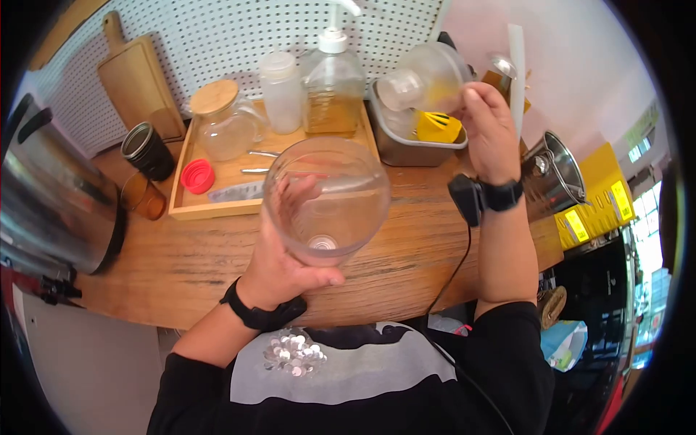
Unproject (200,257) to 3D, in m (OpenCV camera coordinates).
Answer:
(-0.228, 0.067, 0.325)

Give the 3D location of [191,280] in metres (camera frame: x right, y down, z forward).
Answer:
(-0.244, 0.107, 0.310)

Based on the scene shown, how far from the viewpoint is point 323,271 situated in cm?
20.1

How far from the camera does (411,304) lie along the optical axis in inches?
13.10

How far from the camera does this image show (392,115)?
430 mm

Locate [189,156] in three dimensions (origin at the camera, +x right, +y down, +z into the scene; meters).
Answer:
(-0.296, -0.123, 0.369)

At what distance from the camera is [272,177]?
153mm

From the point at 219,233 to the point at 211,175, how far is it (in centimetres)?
10.6

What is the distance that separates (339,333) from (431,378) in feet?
0.41

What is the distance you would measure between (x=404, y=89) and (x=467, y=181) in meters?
0.13

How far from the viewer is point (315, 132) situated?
401mm

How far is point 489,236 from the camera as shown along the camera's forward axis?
0.24 m

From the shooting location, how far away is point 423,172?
16.42 inches

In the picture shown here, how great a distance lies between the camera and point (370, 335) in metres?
0.24

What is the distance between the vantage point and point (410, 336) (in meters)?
0.23

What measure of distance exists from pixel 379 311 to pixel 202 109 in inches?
16.68

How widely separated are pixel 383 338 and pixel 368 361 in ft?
0.12
